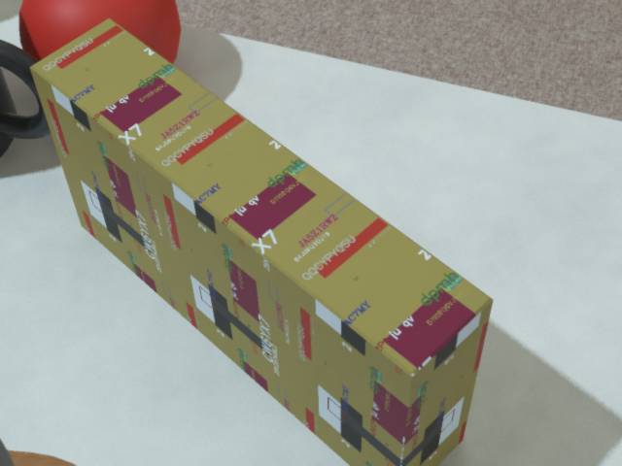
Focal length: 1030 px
What distance is the box at (265, 253) from the camera at (mm)? Digits only.
303
What distance is the spot at pixel (132, 275) from the camera at (mm)? Digits only.
411
What distance is the spot at pixel (386, 276) from the camera at (mm)? Digits only.
297
What distance is the spot at pixel (41, 278) from the camera at (mm)? Digits only.
411
What distance is the spot at pixel (331, 376) from the camera at (mm)? Digits only.
320
What distance is the spot at pixel (85, 140) from the camera at (mm)? Digits only.
358
